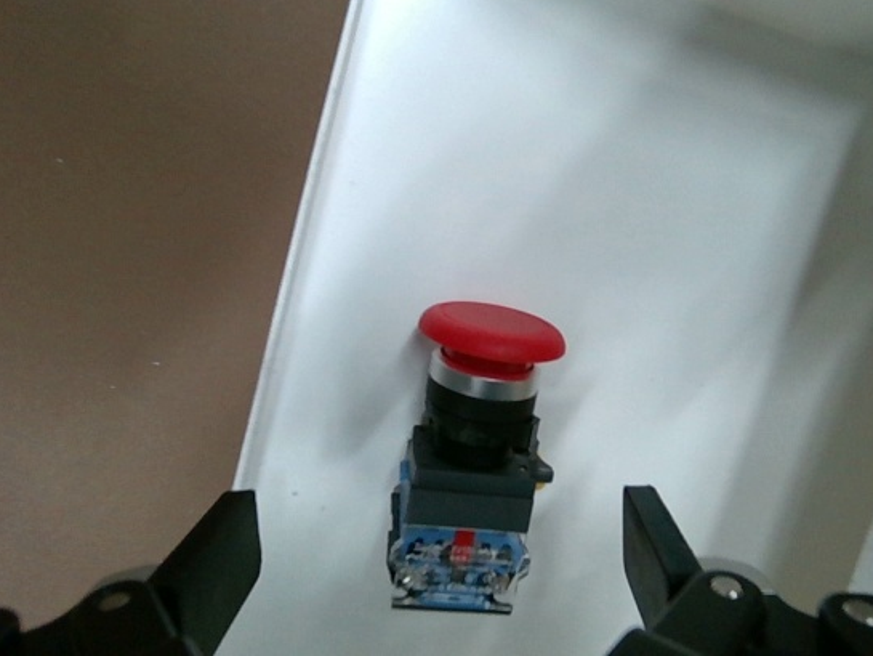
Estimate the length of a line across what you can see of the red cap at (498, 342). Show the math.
Actual size ≈ 3.7 cm
Opposite edges: (420, 329), (562, 353)
Size in pixels = √((562 − 420)² + (353 − 329)²) = 144 px
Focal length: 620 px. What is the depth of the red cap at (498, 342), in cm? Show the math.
Depth = focal length × actual size ÷ size in pixels = 620 × 3.7 ÷ 144 = 15.9 cm
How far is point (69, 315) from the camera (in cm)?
30.9
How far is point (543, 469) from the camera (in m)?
0.164
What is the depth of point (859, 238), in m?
0.195
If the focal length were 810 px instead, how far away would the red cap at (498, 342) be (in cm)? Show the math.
Depth = focal length × actual size ÷ size in pixels = 810 × 3.7 ÷ 144 = 20.8 cm
